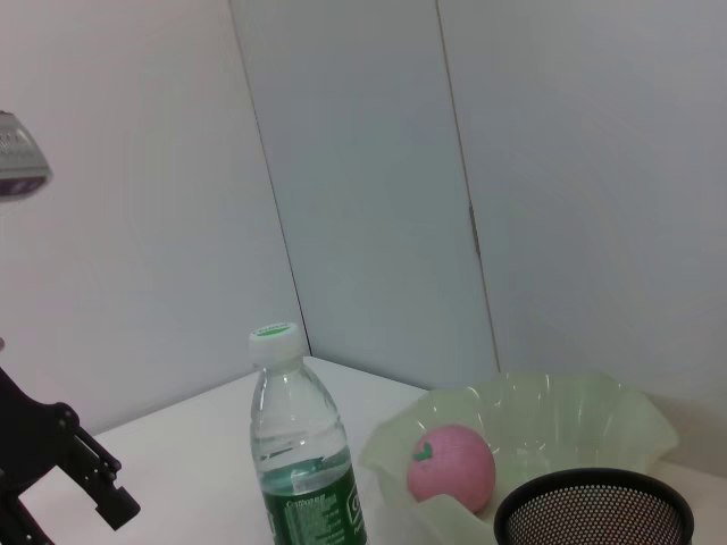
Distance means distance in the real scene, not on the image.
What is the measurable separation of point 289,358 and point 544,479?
0.549 feet

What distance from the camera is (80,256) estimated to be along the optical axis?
804mm

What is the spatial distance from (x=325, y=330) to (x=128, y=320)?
9.69 inches

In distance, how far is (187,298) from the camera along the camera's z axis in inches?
34.51

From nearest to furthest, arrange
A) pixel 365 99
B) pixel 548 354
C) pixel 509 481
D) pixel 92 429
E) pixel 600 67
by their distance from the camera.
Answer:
pixel 600 67, pixel 509 481, pixel 548 354, pixel 365 99, pixel 92 429

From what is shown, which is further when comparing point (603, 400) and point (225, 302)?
point (225, 302)

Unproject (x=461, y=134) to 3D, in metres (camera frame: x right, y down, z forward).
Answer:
(0.078, -0.121, 0.598)

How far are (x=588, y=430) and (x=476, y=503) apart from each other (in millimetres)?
115

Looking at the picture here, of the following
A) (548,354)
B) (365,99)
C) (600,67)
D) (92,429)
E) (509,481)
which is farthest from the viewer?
(92,429)

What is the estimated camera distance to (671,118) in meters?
0.44

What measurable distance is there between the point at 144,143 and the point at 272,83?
0.17m

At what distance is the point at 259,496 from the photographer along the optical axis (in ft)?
1.95

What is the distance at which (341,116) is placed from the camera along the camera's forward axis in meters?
0.74

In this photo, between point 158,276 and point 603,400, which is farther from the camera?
point 158,276

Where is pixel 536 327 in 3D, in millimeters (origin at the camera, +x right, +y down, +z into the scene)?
(141, 46, 590)

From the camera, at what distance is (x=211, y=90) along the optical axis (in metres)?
0.87

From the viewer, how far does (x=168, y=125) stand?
845 millimetres

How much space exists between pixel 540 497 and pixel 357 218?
480 millimetres

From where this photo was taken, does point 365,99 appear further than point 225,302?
No

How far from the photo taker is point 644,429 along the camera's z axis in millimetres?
479

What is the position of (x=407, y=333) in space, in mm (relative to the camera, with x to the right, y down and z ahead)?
(39, 65, 756)

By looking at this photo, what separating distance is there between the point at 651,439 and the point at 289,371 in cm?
24.9

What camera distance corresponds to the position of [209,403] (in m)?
0.85
